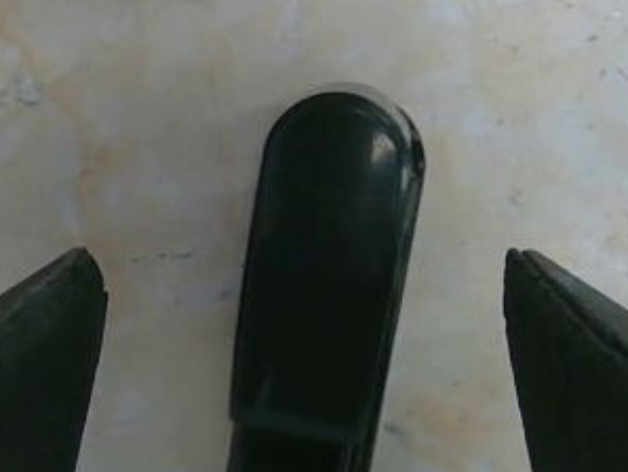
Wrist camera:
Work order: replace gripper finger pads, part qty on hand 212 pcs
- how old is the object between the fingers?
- can't tell from the photo
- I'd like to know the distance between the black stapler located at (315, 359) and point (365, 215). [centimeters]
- 2.8 centimeters
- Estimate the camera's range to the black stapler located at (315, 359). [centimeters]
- 15.1 centimeters
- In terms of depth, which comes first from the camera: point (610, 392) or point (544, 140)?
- point (610, 392)
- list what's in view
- long dark object, two gripper fingers, pale mottled surface
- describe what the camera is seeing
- A long dark object with a rounded end lies on a pale, marked surface between two dark gripper fingers.
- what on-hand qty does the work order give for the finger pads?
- 212 pcs
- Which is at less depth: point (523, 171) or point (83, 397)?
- point (83, 397)
